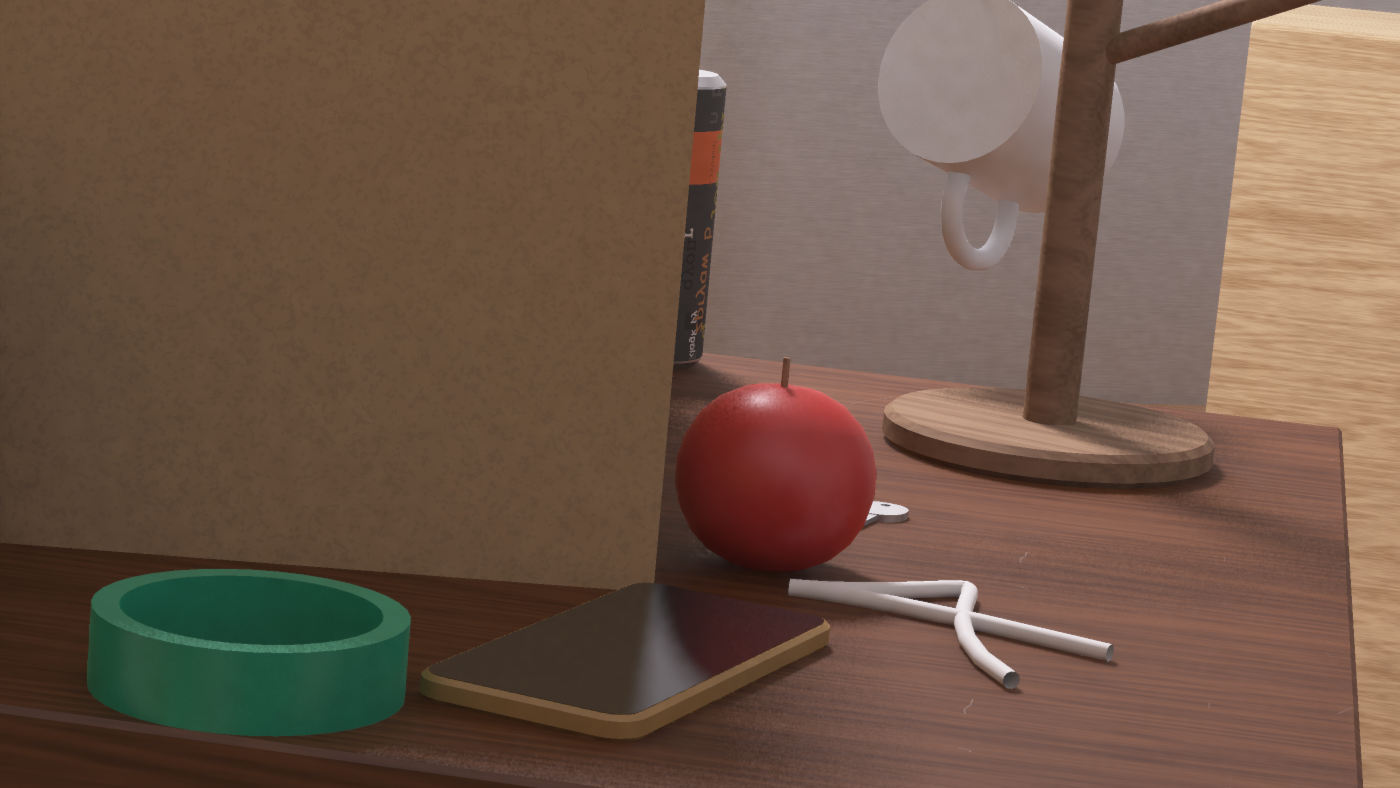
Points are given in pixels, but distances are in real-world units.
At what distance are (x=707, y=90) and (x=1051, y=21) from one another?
3358mm

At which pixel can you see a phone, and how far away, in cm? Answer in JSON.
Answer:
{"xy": [625, 661], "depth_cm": 102.0}

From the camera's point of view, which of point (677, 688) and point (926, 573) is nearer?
point (677, 688)

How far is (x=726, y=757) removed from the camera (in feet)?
3.15

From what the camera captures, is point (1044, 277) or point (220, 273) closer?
point (220, 273)

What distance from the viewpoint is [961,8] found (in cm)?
149.5

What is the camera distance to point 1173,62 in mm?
4895

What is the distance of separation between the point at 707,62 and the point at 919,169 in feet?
1.18

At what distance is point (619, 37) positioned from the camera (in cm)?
110.3

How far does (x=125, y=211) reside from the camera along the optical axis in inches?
43.62

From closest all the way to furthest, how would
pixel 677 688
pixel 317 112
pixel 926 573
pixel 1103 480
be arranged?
pixel 677 688 → pixel 317 112 → pixel 926 573 → pixel 1103 480

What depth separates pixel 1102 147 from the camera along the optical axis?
1.40 metres

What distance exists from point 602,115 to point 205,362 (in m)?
0.15

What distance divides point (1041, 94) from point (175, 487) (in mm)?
500

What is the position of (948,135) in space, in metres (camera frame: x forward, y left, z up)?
(1.487, -0.109, 0.113)

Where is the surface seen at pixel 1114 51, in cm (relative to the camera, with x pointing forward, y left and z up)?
(139.0, -17.0, 14.0)

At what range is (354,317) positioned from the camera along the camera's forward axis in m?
1.12

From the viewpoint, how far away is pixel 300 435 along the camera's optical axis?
1.12 metres
